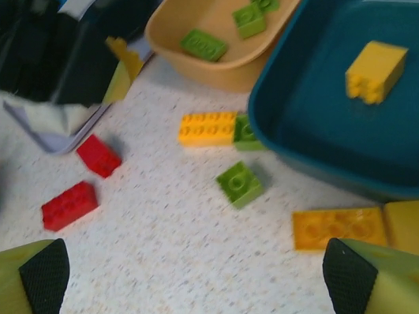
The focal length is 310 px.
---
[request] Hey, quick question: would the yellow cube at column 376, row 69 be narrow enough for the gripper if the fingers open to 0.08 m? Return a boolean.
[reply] true
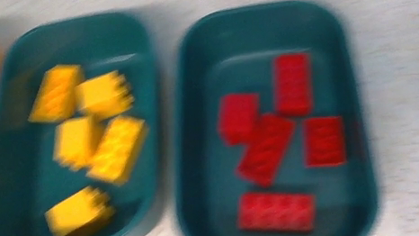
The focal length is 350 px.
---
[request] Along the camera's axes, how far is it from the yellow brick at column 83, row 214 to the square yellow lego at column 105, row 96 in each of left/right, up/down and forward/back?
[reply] 0.000 m right; 0.115 m up; 0.047 m forward
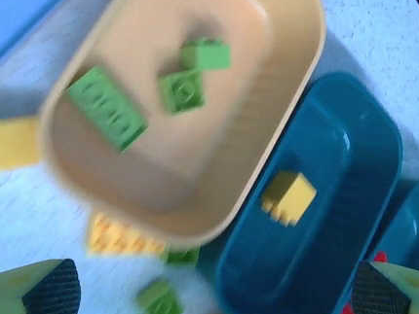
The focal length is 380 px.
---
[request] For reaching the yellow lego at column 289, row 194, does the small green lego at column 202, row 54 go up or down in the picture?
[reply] down
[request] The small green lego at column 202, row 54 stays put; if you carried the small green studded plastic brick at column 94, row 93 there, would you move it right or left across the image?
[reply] right
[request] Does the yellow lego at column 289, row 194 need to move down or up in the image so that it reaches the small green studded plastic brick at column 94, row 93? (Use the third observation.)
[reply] up
